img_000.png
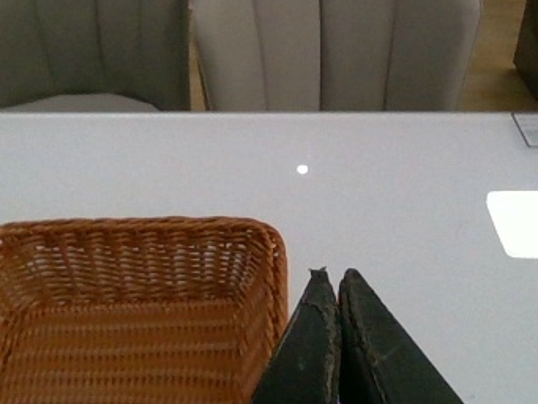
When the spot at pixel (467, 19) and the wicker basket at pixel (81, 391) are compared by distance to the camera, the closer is the wicker basket at pixel (81, 391).
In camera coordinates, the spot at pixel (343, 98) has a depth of 105 cm.
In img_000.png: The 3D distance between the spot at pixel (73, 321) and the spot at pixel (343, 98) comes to 67 cm.
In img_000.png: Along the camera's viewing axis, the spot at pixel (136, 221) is 51 cm out.
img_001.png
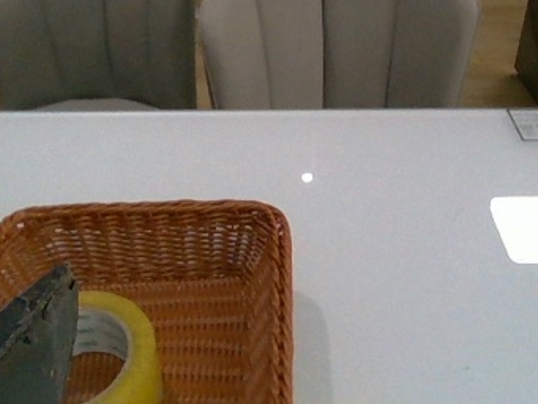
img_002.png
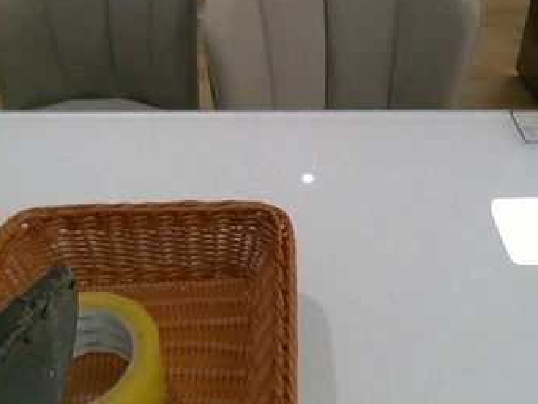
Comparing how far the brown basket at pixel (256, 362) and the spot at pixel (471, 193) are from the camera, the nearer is the brown basket at pixel (256, 362).
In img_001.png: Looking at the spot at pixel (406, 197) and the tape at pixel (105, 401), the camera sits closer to the tape at pixel (105, 401).
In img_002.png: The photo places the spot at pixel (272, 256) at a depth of 51 cm.
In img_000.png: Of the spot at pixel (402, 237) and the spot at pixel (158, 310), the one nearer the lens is the spot at pixel (158, 310).
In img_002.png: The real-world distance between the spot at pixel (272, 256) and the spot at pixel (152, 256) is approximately 11 cm.
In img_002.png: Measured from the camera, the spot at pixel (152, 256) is 55 cm away.
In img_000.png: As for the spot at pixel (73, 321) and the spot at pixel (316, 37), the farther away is the spot at pixel (316, 37).
